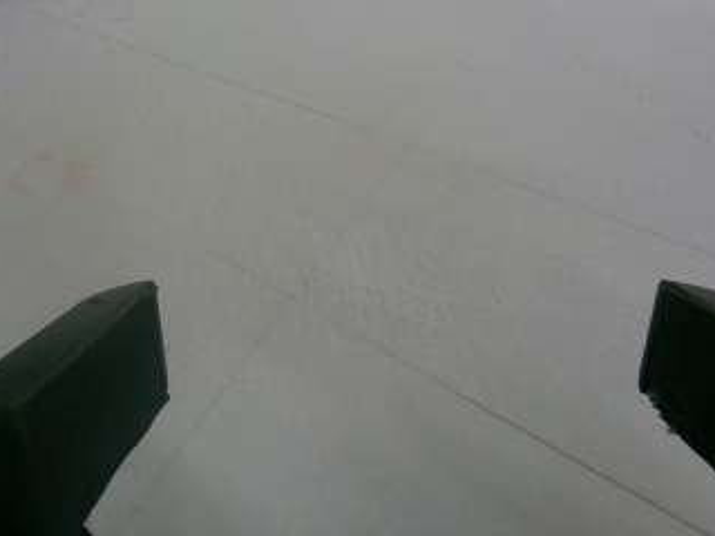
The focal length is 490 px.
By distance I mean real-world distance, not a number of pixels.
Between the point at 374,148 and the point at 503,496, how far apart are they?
15.9cm

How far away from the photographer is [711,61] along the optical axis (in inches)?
9.07

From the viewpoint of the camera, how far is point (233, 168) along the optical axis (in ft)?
0.81

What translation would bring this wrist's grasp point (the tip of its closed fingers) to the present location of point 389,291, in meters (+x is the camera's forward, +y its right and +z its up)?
(0.084, 0.004, -0.003)

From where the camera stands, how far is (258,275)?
211 millimetres

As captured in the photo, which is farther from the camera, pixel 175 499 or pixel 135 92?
pixel 135 92

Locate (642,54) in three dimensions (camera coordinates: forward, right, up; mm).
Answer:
(239, 141, 106)

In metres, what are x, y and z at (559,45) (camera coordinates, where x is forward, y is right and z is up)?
(0.251, 0.105, 0.116)

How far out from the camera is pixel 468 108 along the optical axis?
0.24 metres

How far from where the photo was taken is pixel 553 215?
202 mm

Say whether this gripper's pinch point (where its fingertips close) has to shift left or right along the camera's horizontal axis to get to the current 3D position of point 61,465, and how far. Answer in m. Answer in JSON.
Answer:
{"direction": "left", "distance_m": 0.047}

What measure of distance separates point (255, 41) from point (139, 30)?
92 millimetres

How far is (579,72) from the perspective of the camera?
9.44 inches

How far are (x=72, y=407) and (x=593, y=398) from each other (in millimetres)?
157

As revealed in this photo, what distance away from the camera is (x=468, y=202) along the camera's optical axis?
8.35 inches

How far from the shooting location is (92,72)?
309 millimetres

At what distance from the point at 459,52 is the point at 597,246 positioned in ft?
0.44

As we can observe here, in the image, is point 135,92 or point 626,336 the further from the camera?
point 135,92

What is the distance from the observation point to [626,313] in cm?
17.7

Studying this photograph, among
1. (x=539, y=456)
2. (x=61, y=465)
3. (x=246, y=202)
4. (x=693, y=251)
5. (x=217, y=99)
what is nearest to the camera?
(x=61, y=465)

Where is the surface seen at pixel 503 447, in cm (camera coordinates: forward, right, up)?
(16.1, 4.9, -6.0)

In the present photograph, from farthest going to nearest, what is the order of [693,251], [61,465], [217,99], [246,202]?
[217,99] → [246,202] → [693,251] → [61,465]

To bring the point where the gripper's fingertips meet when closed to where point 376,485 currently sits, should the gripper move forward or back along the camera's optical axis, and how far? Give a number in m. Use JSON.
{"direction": "forward", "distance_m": 0.050}

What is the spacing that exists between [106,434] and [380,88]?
22.6cm

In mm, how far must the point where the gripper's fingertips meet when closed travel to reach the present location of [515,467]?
86

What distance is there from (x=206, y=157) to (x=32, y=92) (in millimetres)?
153

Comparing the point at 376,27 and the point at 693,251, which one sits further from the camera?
the point at 376,27
